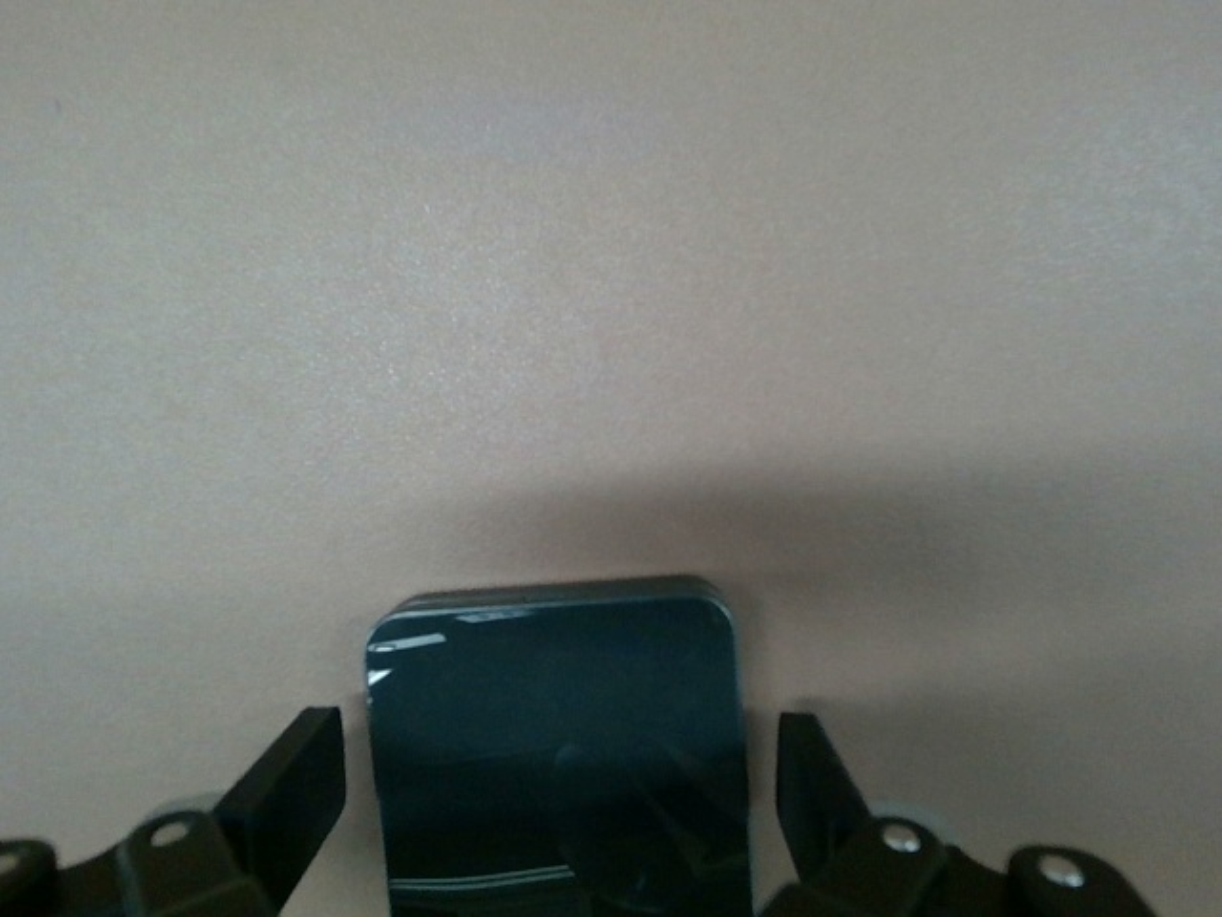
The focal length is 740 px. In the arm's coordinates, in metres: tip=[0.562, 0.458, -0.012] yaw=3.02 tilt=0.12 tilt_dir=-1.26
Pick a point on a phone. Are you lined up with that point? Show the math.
Phone: at (552, 753)
Going straight down, the gripper lands at: (567, 730)
Error right in the image ≈ 0.000 m
Error up in the image ≈ 0.004 m
Image right, in the arm's axes = (cos(yaw), sin(yaw)) = (cos(3.02), sin(3.02)) = (-0.993, 0.121)
Image up, in the arm's axes = (-sin(yaw), cos(yaw)) = (-0.121, -0.993)
Move = error right * image right + error up * image up = 0.000 * (-0.993, 0.121) + 0.004 * (-0.121, -0.993) = (0.000, -0.004) m
Goal = tip + move = (0.562, 0.458) + (0.000, -0.004) = (0.562, 0.454) m
Length of the move = sqrt(0.000^2 + (-0.004)^2) = 0.004 m
Lined up (within 0.02 m)? 0.004 < 0.02, so yes
